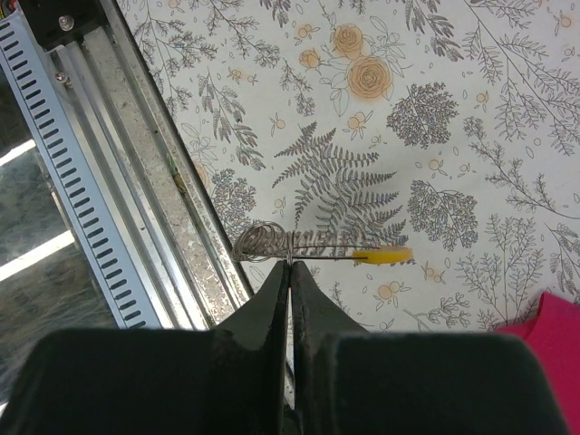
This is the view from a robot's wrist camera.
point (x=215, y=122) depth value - 333 millimeters.
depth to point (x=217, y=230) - 332 millimeters.
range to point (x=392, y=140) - 318 millimeters.
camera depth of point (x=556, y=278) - 305 millimeters.
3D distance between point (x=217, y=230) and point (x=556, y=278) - 304 millimeters.
